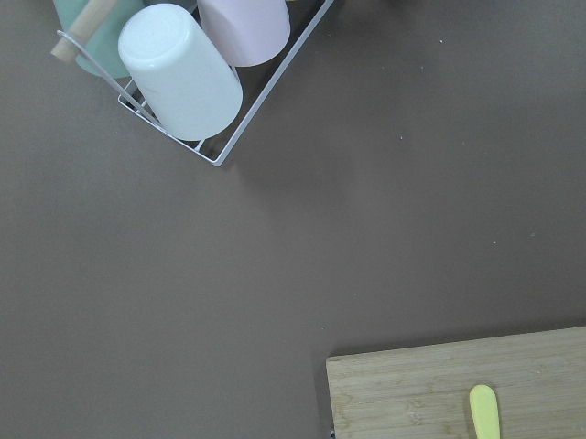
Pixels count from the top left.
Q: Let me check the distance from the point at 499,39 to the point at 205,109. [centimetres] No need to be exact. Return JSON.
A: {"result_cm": 31}
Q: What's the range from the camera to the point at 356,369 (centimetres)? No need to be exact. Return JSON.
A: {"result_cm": 38}
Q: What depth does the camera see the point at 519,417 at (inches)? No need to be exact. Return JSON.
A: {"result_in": 14}
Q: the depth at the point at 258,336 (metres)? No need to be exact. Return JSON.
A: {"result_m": 0.41}
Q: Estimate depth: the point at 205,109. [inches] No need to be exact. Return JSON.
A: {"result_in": 13}
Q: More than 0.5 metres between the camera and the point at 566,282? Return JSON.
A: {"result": false}
